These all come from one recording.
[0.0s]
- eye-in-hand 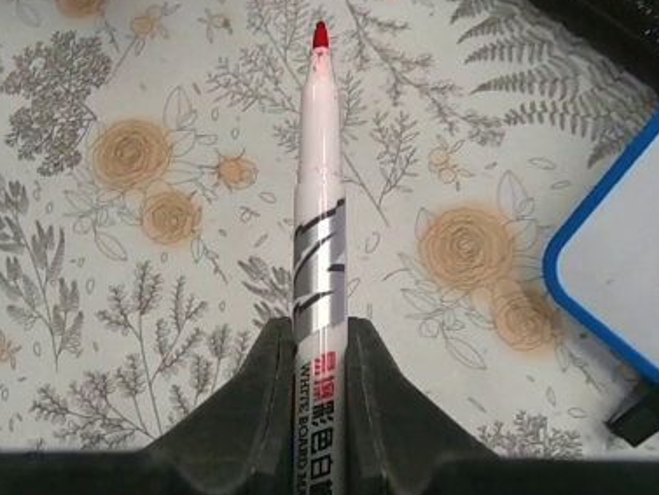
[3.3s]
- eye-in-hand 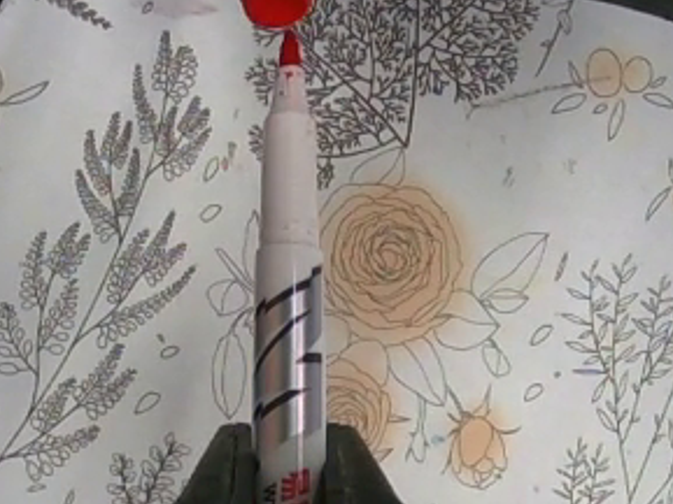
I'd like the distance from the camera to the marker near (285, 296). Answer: 12.6 centimeters
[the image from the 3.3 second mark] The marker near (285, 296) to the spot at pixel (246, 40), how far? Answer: 11.0 centimeters
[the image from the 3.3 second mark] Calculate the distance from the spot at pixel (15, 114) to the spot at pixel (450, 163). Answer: 10.6 centimeters
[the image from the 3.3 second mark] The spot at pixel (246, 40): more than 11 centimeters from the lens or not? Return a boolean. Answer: true
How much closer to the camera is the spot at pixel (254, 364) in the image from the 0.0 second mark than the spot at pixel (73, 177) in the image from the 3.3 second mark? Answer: 9.7 centimeters
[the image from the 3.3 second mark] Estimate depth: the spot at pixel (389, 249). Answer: 23.1 centimeters
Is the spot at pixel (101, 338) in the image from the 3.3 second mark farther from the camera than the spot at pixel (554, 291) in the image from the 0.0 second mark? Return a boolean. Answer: false
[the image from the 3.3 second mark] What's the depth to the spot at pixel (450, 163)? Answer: 23.6 centimeters
